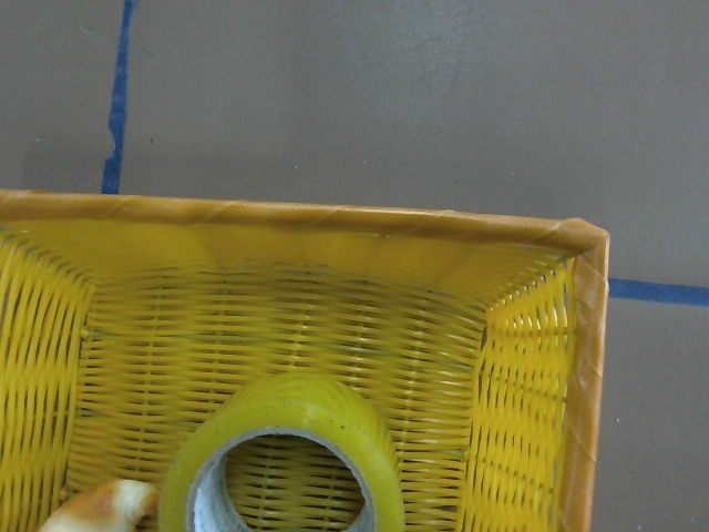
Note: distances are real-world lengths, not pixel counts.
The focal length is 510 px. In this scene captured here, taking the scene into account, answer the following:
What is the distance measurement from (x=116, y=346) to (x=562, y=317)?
8.86 inches

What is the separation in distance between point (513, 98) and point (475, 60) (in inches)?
1.15

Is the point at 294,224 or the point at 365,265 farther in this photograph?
the point at 365,265

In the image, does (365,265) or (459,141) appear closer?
(365,265)

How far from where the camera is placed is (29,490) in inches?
10.05

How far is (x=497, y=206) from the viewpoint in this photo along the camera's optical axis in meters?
0.278

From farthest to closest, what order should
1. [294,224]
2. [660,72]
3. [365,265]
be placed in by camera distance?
1. [660,72]
2. [365,265]
3. [294,224]

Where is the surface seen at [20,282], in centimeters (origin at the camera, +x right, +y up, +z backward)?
(-16.0, -0.8, -24.3)

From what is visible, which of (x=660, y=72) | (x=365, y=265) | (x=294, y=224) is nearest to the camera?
(x=294, y=224)

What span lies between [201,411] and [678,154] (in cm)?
28.9

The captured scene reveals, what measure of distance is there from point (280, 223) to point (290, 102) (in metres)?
0.101

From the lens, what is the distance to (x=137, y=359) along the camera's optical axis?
27.3cm

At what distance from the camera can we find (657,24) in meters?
0.277

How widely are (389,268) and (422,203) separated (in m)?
0.048

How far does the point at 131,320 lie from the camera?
275 mm

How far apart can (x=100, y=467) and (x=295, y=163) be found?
19.4cm

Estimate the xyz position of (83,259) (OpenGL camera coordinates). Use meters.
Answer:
(-0.136, 0.002, -0.255)

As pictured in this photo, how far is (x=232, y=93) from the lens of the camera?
0.287m

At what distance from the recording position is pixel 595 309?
0.211 m

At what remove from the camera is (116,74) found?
291 mm

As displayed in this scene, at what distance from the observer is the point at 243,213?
0.703 ft

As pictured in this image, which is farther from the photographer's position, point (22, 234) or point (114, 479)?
point (114, 479)

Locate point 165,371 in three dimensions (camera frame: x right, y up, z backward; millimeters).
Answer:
(-101, -57, -273)
